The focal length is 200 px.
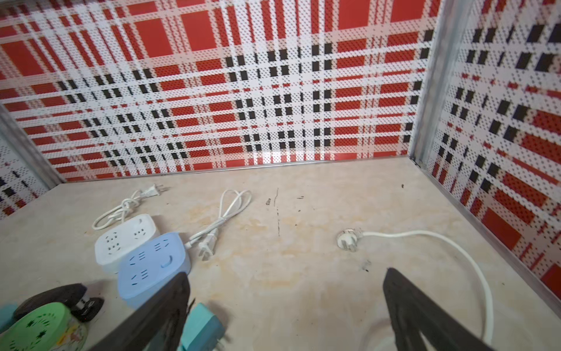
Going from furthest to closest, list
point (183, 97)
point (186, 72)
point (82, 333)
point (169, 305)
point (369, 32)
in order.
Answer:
point (183, 97) → point (186, 72) → point (369, 32) → point (82, 333) → point (169, 305)

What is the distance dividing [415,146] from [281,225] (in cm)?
45.1

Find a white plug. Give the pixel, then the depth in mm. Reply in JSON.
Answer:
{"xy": [348, 240], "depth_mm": 324}

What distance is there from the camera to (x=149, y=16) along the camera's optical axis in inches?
18.06

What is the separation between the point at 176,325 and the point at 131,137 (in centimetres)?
71.7

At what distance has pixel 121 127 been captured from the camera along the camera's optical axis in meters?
0.607

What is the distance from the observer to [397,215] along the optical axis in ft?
1.247

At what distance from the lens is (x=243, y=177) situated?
56.2cm

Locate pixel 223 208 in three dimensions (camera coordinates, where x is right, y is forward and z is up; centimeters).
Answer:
(-14.1, 46.0, -8.1)

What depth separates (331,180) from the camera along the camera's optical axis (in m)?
0.498

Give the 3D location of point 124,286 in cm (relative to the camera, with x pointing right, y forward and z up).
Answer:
(-23.9, 29.3, -16.1)

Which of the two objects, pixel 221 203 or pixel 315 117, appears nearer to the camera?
pixel 221 203

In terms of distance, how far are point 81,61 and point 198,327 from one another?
67.2 cm

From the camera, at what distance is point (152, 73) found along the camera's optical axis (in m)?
0.525

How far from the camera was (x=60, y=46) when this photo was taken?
1.619ft

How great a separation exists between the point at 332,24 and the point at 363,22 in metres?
0.068

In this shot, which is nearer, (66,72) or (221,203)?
(221,203)

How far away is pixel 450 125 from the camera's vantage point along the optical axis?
472 mm
